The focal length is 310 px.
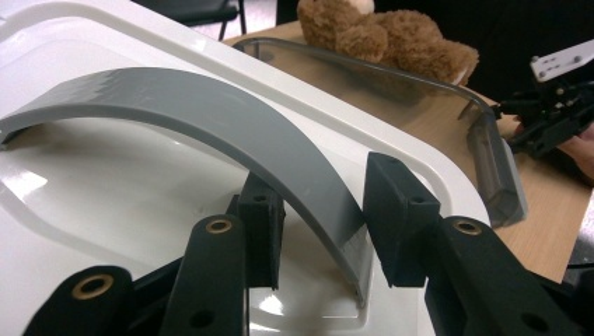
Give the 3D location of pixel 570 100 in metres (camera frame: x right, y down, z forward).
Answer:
(0.315, -0.079, 0.348)

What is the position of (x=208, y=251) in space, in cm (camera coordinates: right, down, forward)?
(-1.9, 1.7, 6.3)

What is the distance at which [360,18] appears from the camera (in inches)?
18.99

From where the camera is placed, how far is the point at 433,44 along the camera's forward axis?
1.343 ft

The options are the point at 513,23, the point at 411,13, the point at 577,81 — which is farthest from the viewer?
the point at 513,23

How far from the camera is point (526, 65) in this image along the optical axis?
104.3cm

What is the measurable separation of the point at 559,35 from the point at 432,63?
922mm

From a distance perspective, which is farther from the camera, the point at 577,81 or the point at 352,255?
the point at 577,81

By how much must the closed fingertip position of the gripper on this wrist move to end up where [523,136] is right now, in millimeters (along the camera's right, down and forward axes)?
(264, -46, 251)

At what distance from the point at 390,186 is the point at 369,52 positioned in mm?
376

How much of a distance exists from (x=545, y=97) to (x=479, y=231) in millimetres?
404

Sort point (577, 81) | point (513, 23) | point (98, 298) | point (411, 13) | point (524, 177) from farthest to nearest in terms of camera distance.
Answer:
point (513, 23)
point (411, 13)
point (524, 177)
point (577, 81)
point (98, 298)

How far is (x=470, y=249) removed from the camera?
65 mm

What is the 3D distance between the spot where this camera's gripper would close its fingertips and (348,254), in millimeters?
28

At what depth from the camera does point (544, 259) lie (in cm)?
31.1

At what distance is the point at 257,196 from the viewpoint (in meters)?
0.080

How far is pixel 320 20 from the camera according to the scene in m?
0.490

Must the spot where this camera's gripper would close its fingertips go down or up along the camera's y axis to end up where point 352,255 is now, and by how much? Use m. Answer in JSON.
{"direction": "down", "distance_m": 0.020}

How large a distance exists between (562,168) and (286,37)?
20.03 inches

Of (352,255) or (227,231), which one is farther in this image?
(352,255)

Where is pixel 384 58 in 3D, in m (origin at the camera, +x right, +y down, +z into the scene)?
(0.129, -0.163, 0.448)

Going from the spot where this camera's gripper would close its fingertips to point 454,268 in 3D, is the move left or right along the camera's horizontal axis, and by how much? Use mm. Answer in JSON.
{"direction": "right", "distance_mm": 24}

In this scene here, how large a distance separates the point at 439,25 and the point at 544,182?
38.64 inches

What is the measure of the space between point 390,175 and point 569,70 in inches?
15.05

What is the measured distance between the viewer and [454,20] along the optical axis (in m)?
1.122

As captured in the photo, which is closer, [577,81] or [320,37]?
[577,81]

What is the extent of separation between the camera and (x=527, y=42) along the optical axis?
3.326 feet
